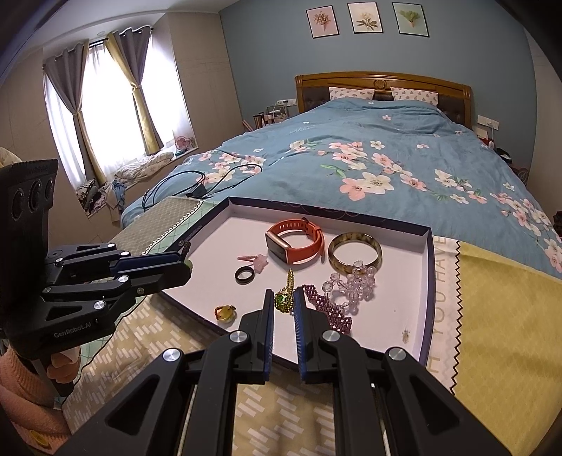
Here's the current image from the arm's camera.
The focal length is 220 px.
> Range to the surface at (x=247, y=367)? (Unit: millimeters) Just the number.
67
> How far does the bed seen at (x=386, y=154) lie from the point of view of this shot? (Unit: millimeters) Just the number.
665
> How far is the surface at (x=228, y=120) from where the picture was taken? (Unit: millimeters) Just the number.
2409
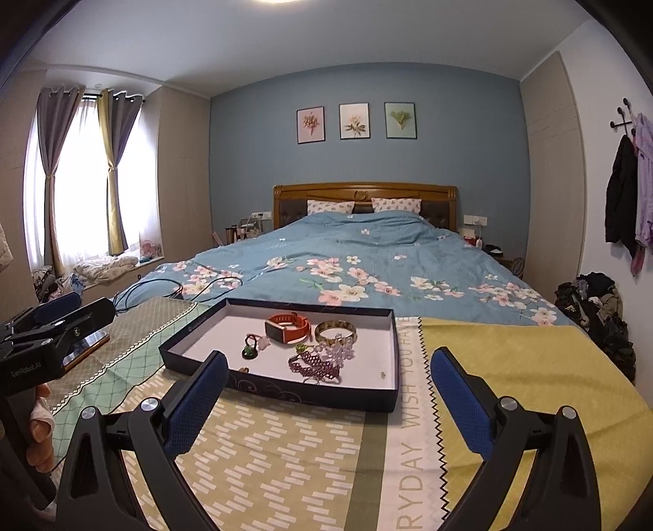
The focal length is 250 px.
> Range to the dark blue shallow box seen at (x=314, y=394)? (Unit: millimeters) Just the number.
230
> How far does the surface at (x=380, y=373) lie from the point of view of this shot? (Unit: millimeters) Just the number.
281
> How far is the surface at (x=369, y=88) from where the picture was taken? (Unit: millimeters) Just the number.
1899
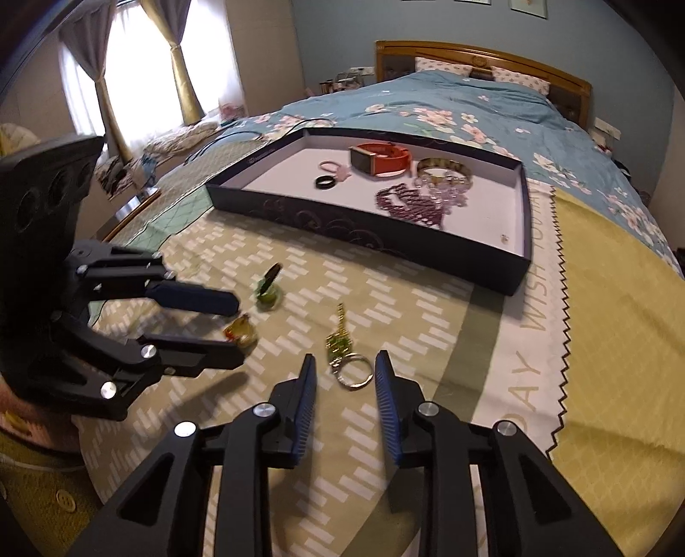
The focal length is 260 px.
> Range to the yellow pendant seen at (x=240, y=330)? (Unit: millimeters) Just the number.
140
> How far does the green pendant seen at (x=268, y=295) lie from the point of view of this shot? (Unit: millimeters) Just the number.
158
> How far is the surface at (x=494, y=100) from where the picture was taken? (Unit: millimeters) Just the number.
1037
